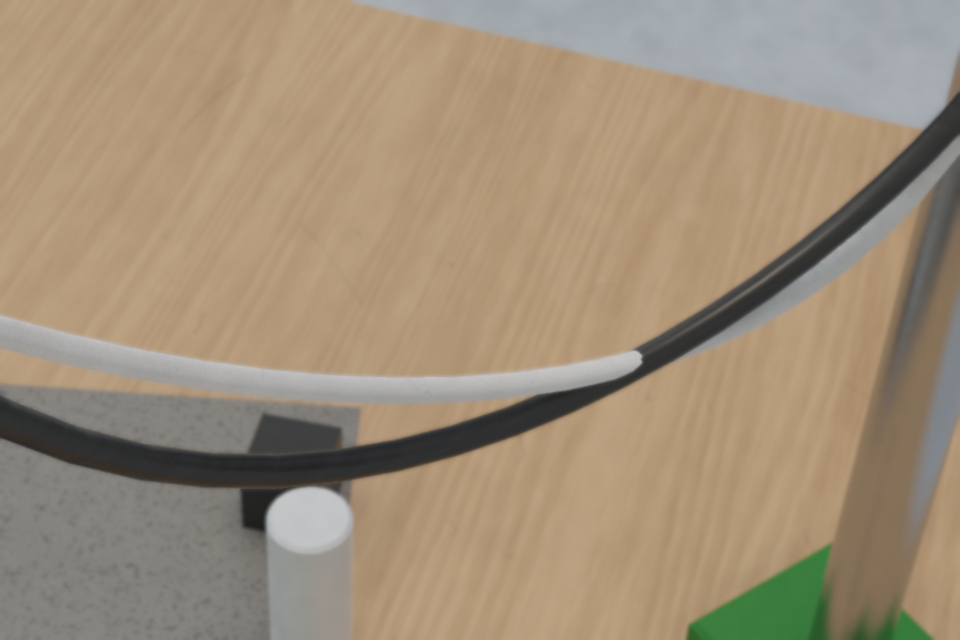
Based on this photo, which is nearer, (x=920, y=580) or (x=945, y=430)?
(x=945, y=430)

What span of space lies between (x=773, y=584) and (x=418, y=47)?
13.32 inches

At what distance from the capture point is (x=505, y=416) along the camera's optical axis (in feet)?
1.609

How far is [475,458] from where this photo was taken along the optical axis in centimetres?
78.2

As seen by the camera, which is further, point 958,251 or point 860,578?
point 860,578

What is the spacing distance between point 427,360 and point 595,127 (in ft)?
0.526

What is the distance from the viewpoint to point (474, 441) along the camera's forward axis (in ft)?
1.590

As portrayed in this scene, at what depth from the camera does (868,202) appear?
0.528 m

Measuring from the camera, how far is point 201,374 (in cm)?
41.4

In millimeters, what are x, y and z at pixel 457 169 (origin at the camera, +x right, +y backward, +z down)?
(-9, -898, -63)

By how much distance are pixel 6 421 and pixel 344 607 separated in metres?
0.307

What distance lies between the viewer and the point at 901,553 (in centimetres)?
64.7

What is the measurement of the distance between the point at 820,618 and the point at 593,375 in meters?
0.218

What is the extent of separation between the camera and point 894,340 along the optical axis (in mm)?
593

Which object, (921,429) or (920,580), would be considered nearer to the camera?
(921,429)

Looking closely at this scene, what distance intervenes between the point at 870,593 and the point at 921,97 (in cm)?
140.7

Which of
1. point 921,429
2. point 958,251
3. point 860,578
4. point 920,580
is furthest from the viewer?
point 920,580

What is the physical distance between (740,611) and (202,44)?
1.263 ft

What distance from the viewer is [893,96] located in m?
2.002

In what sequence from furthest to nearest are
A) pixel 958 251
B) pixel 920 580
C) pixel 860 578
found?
pixel 920 580
pixel 860 578
pixel 958 251

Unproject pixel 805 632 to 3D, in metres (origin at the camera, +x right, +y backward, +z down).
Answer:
(0.109, -0.712, 0.105)

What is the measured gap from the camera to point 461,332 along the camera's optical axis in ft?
2.718

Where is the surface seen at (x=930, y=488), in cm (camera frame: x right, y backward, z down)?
(13.3, -62.8, 5.0)
